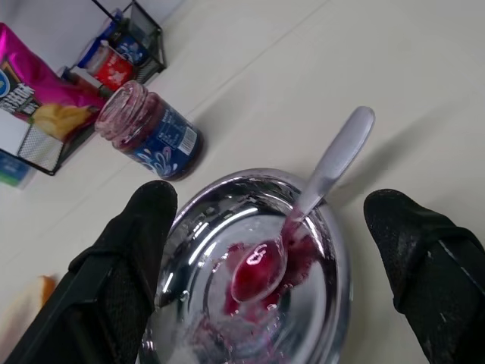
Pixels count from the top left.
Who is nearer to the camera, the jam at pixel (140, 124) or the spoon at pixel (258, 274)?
The spoon
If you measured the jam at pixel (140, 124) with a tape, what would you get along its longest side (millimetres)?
91 millimetres
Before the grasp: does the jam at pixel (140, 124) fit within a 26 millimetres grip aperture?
No
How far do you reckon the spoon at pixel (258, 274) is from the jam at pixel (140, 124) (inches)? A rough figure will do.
6 inches
